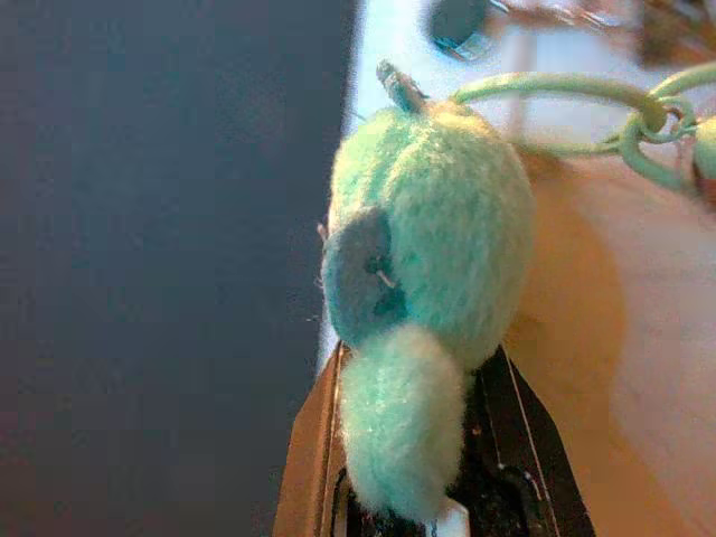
- Measure the fluffy keychain for me, longest side. Answer in centimetres.
- 6.7 centimeters
- Would you mind estimating how wide the fluffy keychain is, in centimetres?
- 3.1 centimeters
- Please report the distance between the lens and the fluffy keychain. Answer in centimetres.
- 6.5 centimeters
